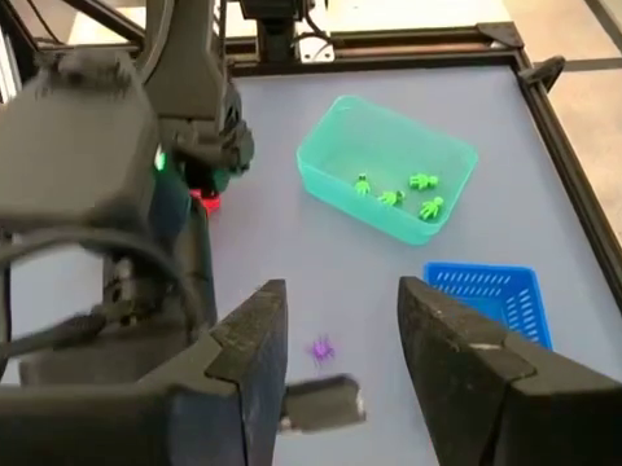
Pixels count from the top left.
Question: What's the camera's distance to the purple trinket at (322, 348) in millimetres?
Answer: 443

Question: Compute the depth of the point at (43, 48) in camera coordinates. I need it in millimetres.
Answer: 609

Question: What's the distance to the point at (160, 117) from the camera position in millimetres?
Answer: 238

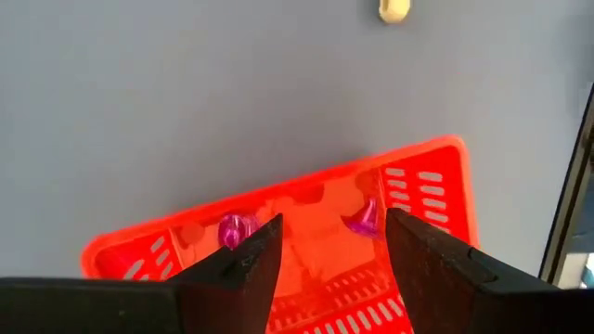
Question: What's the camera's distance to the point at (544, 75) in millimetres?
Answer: 205

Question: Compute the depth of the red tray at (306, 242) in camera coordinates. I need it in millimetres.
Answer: 174

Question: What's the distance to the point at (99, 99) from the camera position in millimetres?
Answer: 142

